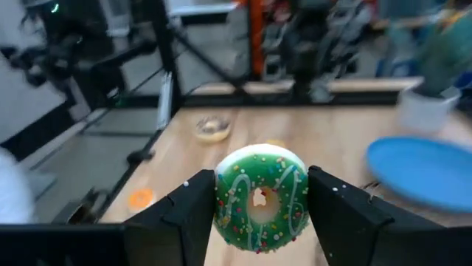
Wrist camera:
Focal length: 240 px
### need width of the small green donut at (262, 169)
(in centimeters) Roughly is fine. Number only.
4

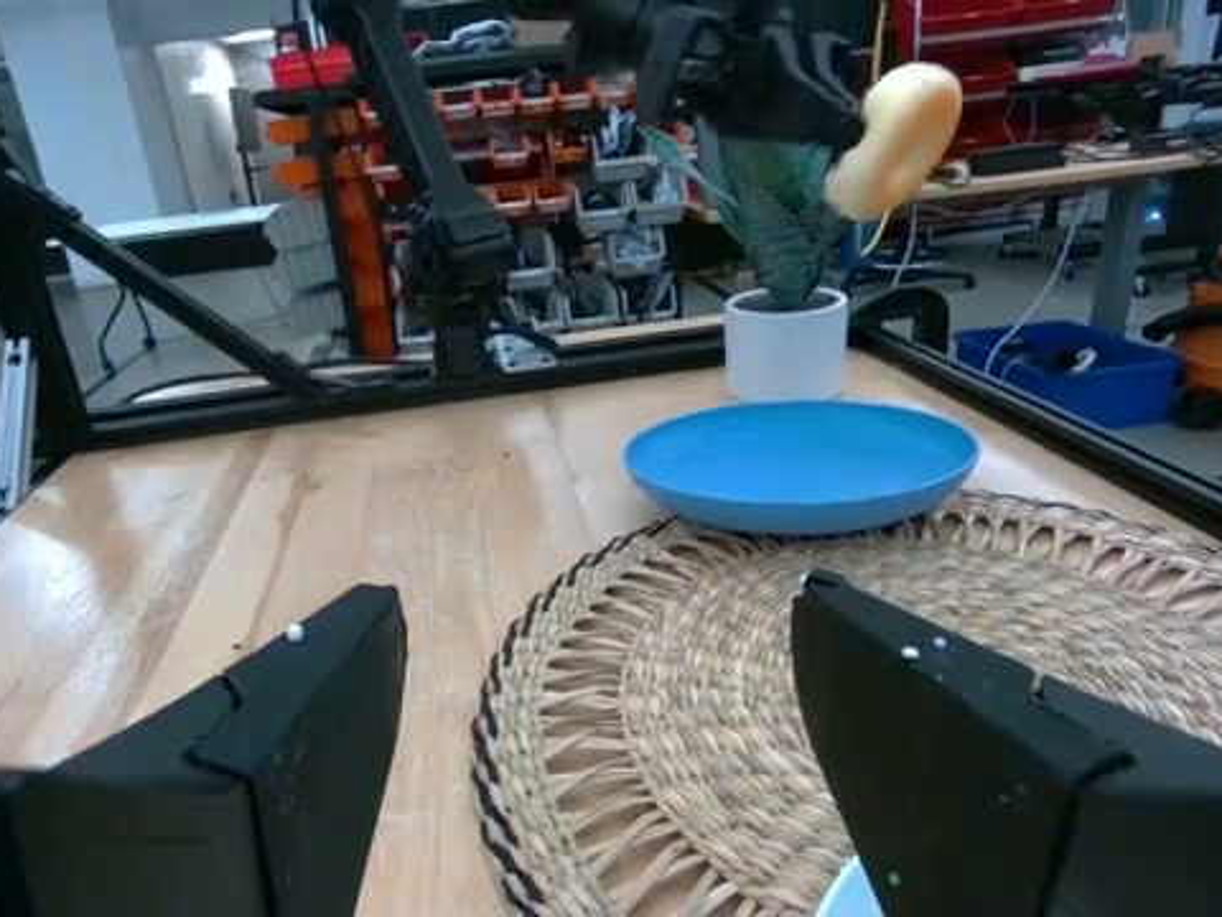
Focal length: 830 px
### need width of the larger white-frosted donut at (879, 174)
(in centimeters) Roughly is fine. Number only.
4

